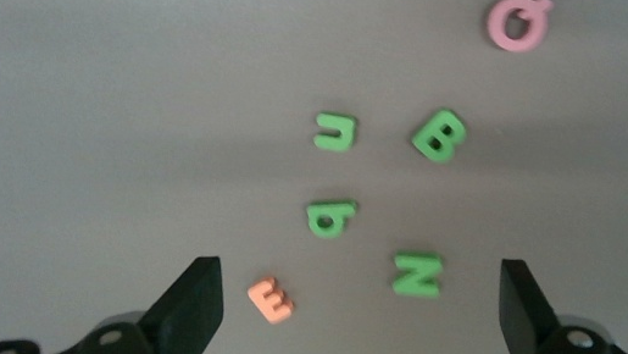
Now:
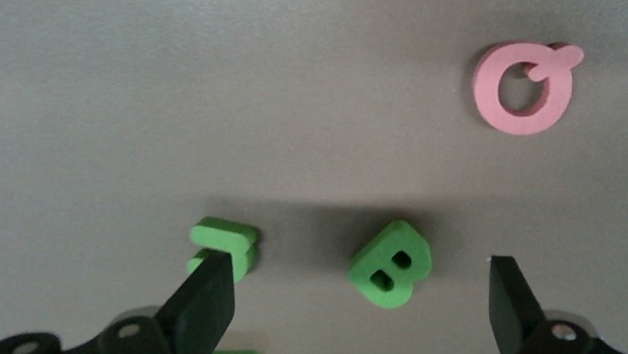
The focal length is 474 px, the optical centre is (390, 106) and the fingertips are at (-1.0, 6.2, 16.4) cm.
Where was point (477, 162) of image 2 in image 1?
[492, 71]
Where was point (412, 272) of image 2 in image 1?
[454, 138]
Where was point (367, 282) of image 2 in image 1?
[426, 145]
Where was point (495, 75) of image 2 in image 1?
[501, 16]
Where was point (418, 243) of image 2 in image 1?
[457, 120]
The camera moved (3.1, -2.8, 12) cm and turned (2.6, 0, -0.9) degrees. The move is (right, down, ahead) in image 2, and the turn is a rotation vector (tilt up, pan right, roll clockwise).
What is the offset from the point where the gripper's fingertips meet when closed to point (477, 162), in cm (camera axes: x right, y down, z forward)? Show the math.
Match in image 1: (492, 71)
Lens distortion: small
Without the rotation = (492, 71) rotated by (-2.6, 0, 0.9) degrees = (492, 94)
Shift in y = 94 − 162 = -68 px
Pixels from centre = 94 − 106 = -12 px
Depth = (focal length × move down − pixels from centre × move ahead) / shift = (474 × (-2.8) − (-12) × 12) / (-68) = (-1327.2 − (-144)) / (-68) = -1183.2 / (-68) = 17.4 cm
Right of the camera = (x − centre x) × depth / focal length = (477 − 390) × 17.4 / 474 = 3.2 cm
Down from the camera = (y − centre y) × depth / focal length = (162 − 106) × 17.4 / 474 = 2.1 cm
From the fingertips = (right, down, depth) − fingertips = (3.2, 2.1, 17.4) − (-1.0, 6.2, 16.4) = (4.2, -4.1, 1.0) cm
Between the fingers? no
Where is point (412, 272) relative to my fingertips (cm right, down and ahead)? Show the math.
Match in image 1: (454, 138)
Lens distortion: small
Without the rotation = (454, 138) rotated by (-2.6, 0, 0.9) degrees = (454, 161)
Shift in y = 161 − 272 = -111 px
Pixels from centre = 161 − 106 = 55 px
Depth = (focal length × move down − pixels from centre × move ahead) / shift = (474 × (-2.8) − 55 × 12) / (-111) = (-1327.2 − 660) / (-111) = -1987.2 / (-111) = 17.9 cm
Right of the camera = (x − centre x) × depth / focal length = (412 − 390) × 17.9 / 474 = 0.8 cm
Down from the camera = (y − centre y) × depth / focal length = (272 − 106) × 17.9 / 474 = 6.3 cm
From the fingertips = (right, down, depth) − fingertips = (0.8, 6.3, 17.9) − (-1.0, 6.2, 16.4) = (1.8, 0.1, 1.5) cm
Between the fingers? maybe
